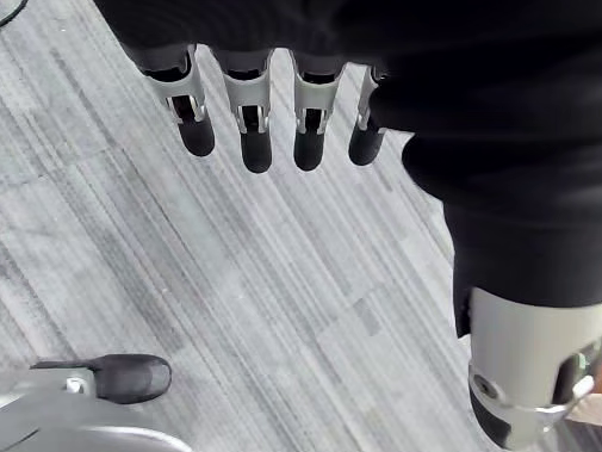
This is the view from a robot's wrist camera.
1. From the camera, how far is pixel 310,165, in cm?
Roughly 19.5 centimetres.
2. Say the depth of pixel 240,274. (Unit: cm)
Roughly 62.0 centimetres.
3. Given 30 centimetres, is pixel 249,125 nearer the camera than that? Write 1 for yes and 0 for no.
1
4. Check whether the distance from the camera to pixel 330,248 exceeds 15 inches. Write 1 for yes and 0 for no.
1
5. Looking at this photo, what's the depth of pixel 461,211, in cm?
Roughly 6.7 centimetres.
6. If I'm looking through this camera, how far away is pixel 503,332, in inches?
Roughly 3.0 inches.
